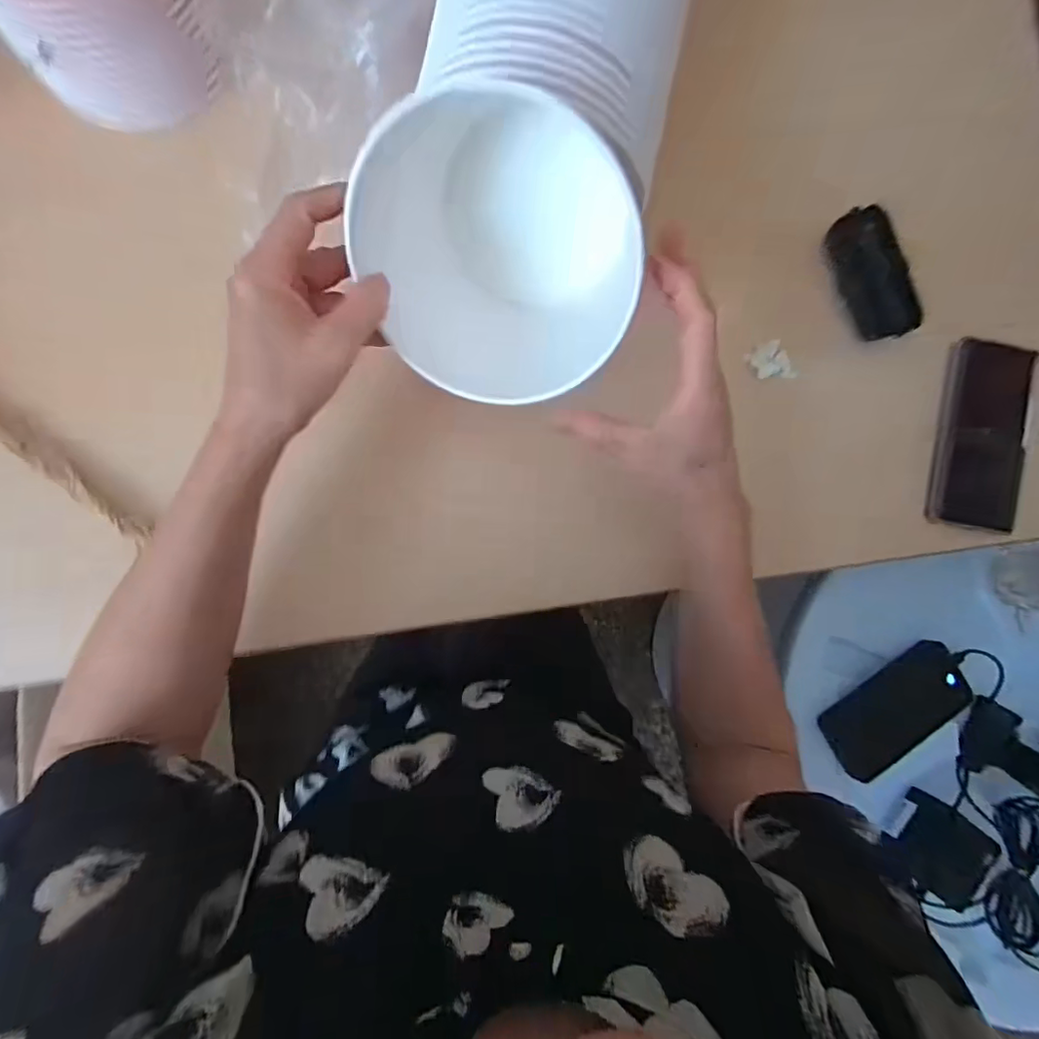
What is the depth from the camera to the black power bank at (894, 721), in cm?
56.2
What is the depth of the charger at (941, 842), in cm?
54.1
